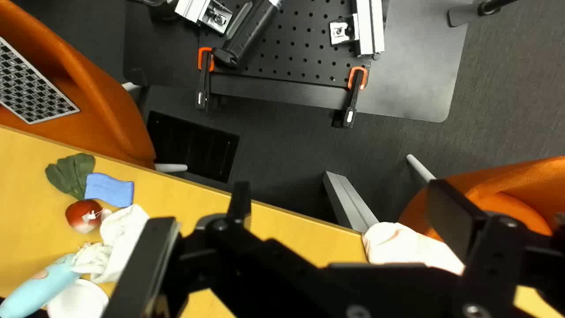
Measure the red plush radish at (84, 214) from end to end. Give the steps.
Physical span: about 7.5 cm
Edges: (75, 202), (94, 228)
Span in pixels = sqrt((94 - 75)^2 + (228 - 202)^2) = 32 px
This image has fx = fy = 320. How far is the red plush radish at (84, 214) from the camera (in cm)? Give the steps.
Distance = focal length * physical span / span in pixels = 320 * 7.5 / 32 = 75.0 cm
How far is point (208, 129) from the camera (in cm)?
152.6
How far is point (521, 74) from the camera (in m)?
1.400
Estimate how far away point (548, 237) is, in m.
0.118
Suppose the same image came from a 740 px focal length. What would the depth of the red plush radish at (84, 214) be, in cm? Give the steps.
Distance = focal length * physical span / span in pixels = 740 * 7.5 / 32 = 173.4 cm
